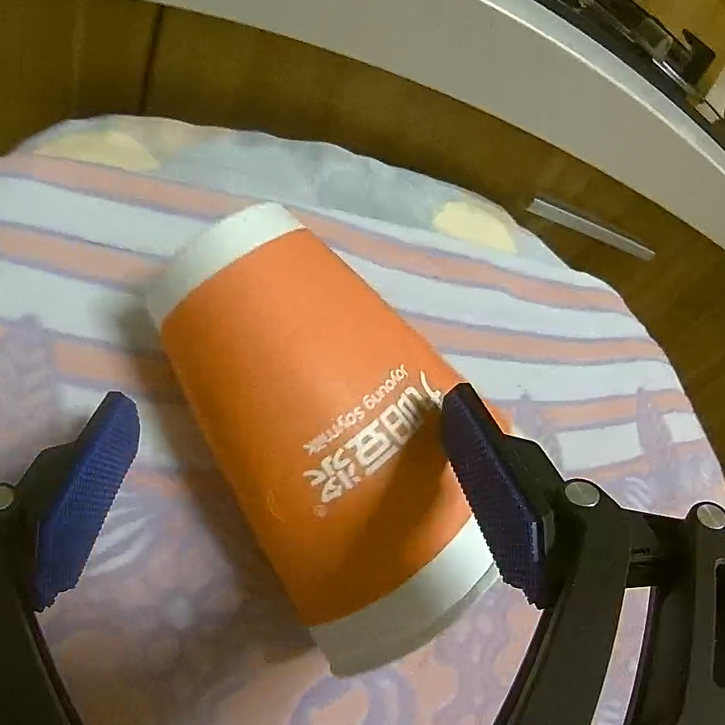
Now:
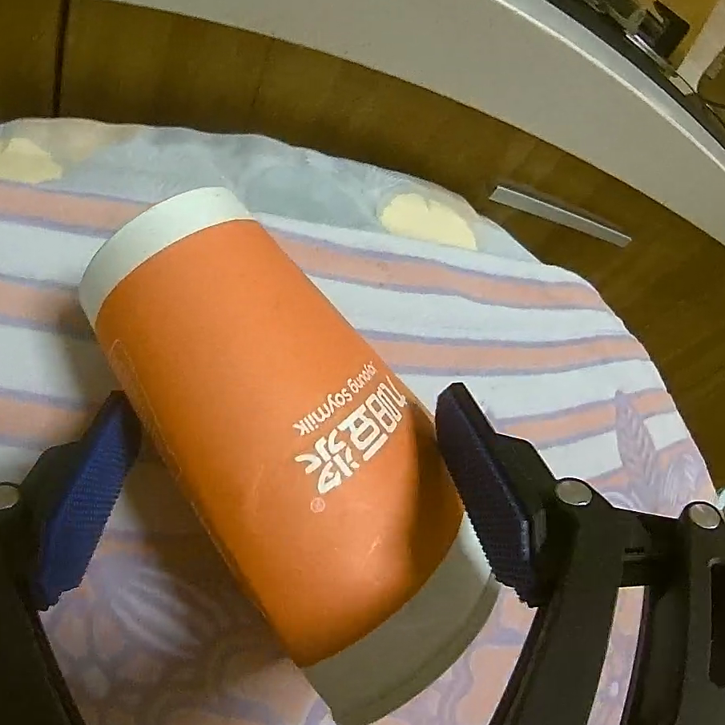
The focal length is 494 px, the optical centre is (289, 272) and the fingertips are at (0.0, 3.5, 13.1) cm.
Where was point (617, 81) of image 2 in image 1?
[644, 106]
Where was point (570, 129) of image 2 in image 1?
[602, 150]
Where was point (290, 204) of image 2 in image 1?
[355, 204]
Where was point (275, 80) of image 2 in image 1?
[346, 94]
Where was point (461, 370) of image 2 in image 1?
[499, 355]
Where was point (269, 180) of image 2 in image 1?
[337, 183]
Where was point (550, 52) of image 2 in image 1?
[583, 78]
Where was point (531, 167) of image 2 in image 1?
[566, 183]
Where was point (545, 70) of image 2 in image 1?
[579, 96]
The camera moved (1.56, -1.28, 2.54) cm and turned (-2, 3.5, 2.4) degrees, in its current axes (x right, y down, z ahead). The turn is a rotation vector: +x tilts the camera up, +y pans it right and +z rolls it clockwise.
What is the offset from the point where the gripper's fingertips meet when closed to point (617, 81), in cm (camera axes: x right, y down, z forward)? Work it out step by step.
In image 1: (644, 106)
Lens distortion: too large to triangulate
Depth by eye ≈ 18.7 cm
Right of the camera ≈ 15.9 cm
Down from the camera ≈ -9.2 cm
From the fingertips = (right, down, depth) - fingertips = (15.9, -9.2, 18.7) - (0.0, 3.5, 13.1) = (15.9, -12.7, 5.6) cm
Would the fingertips close on that exact spot? no
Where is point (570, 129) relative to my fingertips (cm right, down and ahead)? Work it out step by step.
In image 1: (602, 150)
Lens distortion: too large to triangulate
Depth by eye ≈ 21.3 cm
Right of the camera ≈ 14.2 cm
Down from the camera ≈ -7.2 cm
From the fingertips = (right, down, depth) - fingertips = (14.2, -7.2, 21.3) - (0.0, 3.5, 13.1) = (14.2, -10.7, 8.2) cm
Would the fingertips close on that exact spot? no
